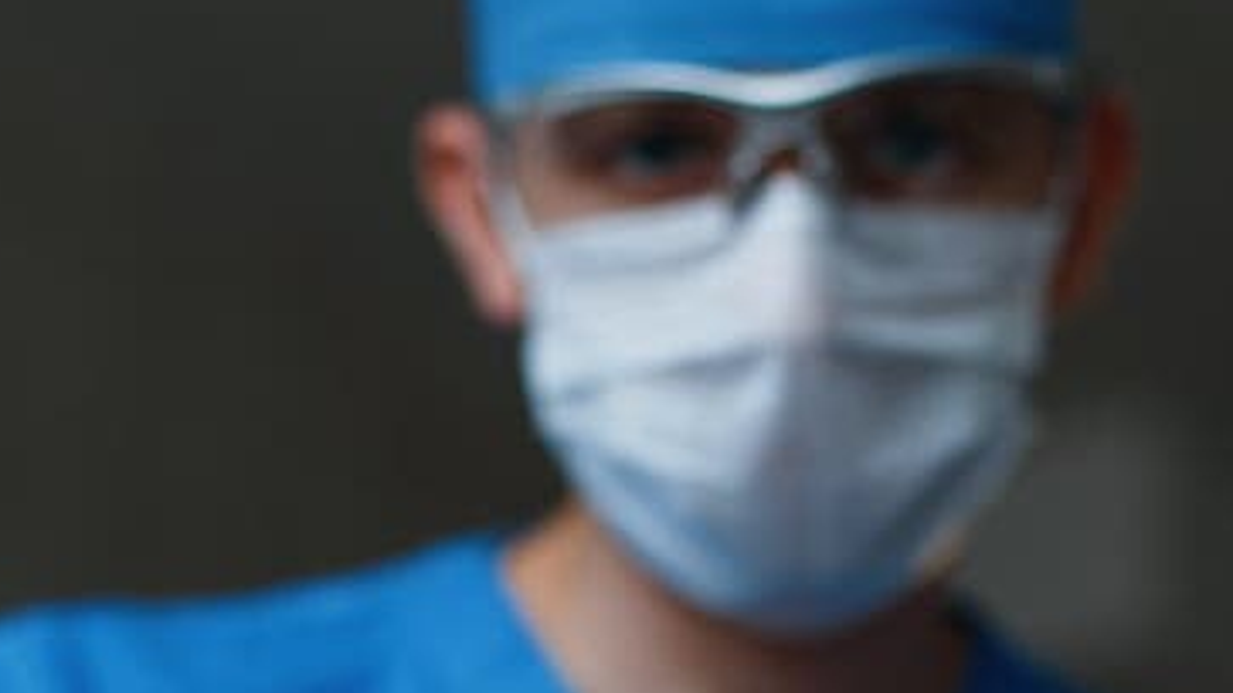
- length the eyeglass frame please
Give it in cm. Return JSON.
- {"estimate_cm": 14.8}
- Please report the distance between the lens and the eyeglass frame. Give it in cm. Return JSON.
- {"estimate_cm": 106.0}
